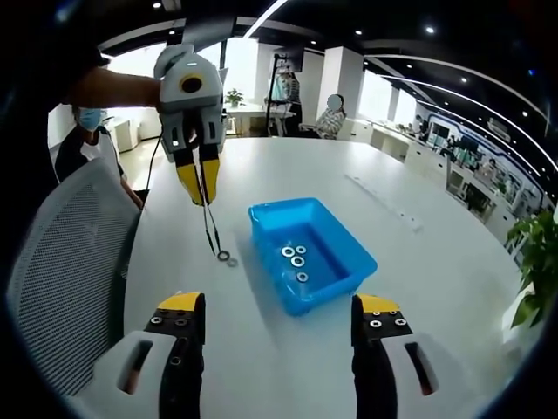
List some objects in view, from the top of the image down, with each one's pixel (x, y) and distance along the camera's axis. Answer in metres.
1. green potted plant: [234, 97], 2.696 m
2. white plastic strip: [410, 220], 0.393 m
3. blue plastic tray: [336, 264], 0.262 m

